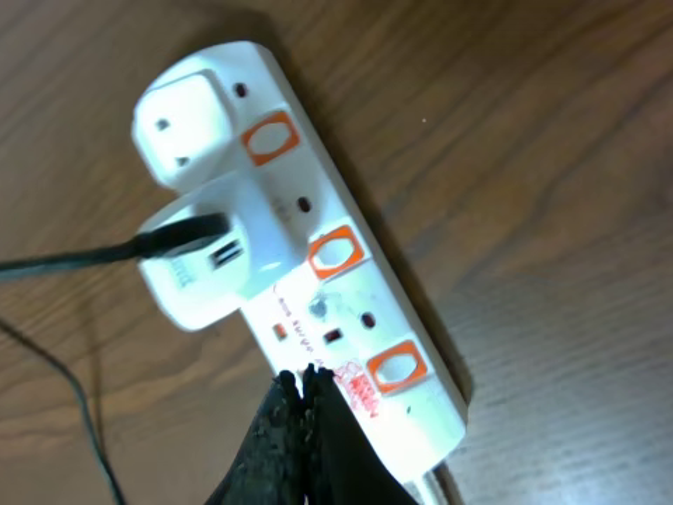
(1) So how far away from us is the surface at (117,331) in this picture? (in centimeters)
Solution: approximately 27.1 centimeters
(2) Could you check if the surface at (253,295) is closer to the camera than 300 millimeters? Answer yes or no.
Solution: yes
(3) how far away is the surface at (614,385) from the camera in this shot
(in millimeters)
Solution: approximately 191 millimeters
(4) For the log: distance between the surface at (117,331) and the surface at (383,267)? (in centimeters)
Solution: approximately 17.8 centimeters
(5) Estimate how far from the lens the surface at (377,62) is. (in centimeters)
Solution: approximately 19.3 centimeters
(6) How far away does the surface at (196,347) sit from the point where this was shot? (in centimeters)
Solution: approximately 25.4 centimeters
